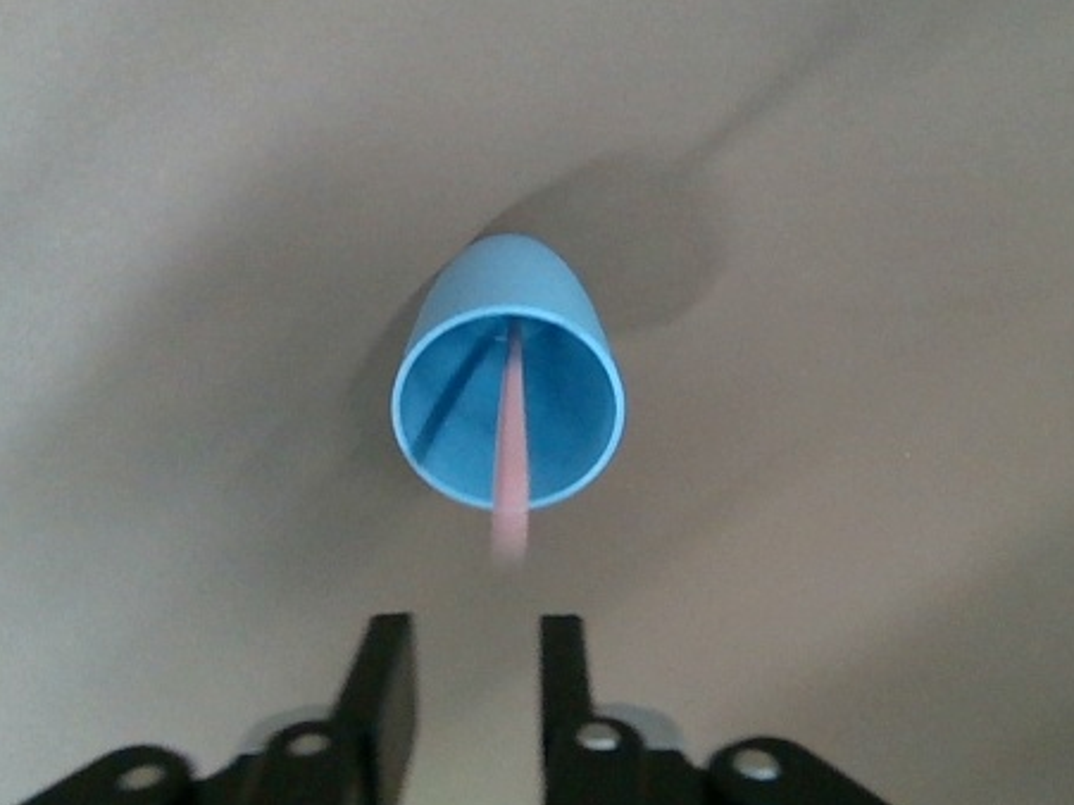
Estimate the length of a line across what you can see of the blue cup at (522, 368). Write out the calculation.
True size ≈ 7.4 cm
Edge pixels: (393, 424), (603, 334)
Size in the image = sqrt((603 - 393)^2 + (424 - 334)^2) = 228 px
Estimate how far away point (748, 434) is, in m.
0.434
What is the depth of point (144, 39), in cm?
34.7
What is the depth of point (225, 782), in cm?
11.7
